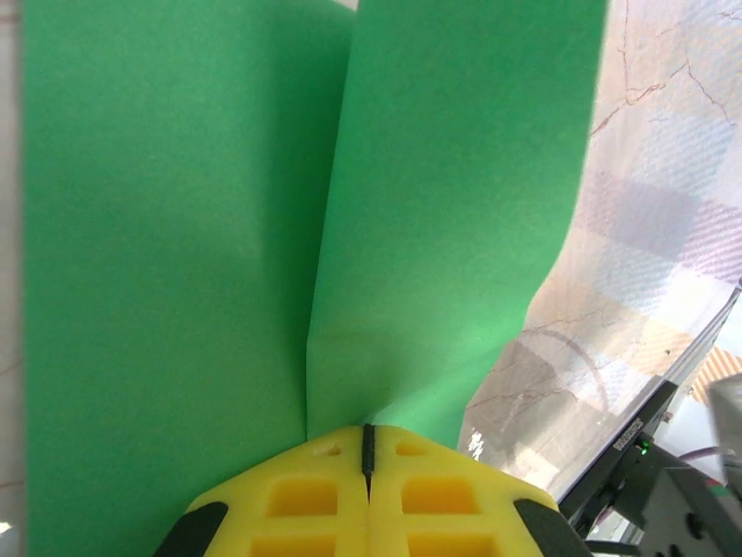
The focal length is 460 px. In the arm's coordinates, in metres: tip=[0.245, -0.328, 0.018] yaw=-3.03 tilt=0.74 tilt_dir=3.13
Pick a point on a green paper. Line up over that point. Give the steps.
Green paper: at (181, 118)
Going straight down, the gripper lands at: (358, 443)
Offset right in the picture: about -0.023 m
Offset up in the picture: about 0.069 m
Picture right, in the arm's axes = (cos(yaw), sin(yaw)) = (cos(-3.03), sin(-3.03)) = (-0.994, -0.111)
Picture up, in the arm's axes = (-sin(yaw), cos(yaw)) = (0.111, -0.994)
Move = offset right * picture right + offset up * picture up = -0.023 * (-0.994, -0.111) + 0.069 * (0.111, -0.994) = (0.031, -0.066) m
Goal = tip + move = (0.245, -0.328) + (0.031, -0.066) = (0.276, -0.394) m
Length of the move = sqrt(0.031^2 + (-0.066)^2) = 0.073 m
Lined up already (within 0.02 m)? 0.073 >= 0.02, so no
